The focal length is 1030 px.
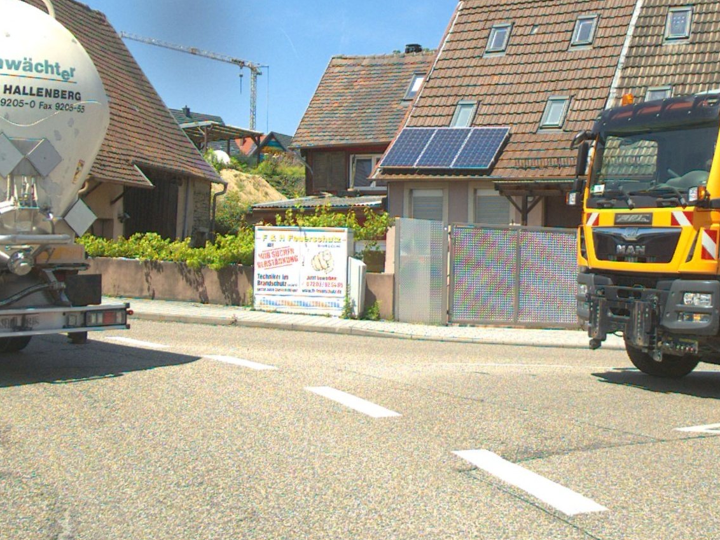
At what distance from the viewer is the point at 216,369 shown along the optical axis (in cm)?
1100

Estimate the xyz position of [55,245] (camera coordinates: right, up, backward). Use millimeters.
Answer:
(-2846, 218, -9637)

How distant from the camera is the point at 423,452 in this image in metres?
7.05

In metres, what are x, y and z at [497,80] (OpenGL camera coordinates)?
(3.58, 4.71, -26.65)

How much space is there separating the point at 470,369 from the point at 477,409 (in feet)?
10.4

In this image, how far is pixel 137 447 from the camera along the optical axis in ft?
24.0

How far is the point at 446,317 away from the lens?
63.8 feet

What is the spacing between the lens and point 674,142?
40.6ft

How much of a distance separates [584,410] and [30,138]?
18.5ft

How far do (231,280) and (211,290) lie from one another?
0.46m

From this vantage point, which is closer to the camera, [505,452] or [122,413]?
[505,452]

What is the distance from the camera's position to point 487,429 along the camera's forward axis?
7.88 meters

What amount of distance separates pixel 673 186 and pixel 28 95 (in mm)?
6405

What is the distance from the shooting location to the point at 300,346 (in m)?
14.5

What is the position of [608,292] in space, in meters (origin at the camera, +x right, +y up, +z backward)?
(2.76, -0.24, -11.36)

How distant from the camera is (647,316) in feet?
34.8

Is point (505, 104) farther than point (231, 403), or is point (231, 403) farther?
point (505, 104)

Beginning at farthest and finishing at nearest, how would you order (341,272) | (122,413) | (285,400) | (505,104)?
(505,104), (341,272), (285,400), (122,413)

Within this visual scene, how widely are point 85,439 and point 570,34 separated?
21.5 meters

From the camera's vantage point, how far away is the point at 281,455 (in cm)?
689

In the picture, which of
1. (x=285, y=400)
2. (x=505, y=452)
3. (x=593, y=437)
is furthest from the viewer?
(x=285, y=400)

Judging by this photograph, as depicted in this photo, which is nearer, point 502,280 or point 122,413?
point 122,413

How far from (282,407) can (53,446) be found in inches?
82.6
